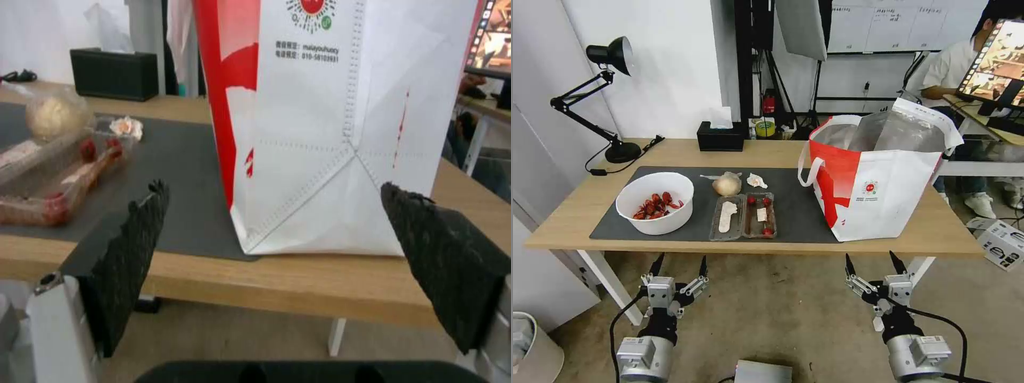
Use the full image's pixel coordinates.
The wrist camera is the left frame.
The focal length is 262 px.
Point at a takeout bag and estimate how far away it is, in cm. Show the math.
Location: (341, 138)
Edges: (213, 128), (447, 128)
Size in the image = 447 - 213 = 234 px
Physical size ≈ 24.1 cm
Depth = focal length · physical size / size in the image = 262 · 24.1 / 234 = 27.0 cm
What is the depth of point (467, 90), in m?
1.513
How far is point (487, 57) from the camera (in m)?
1.160
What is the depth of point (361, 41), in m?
0.226
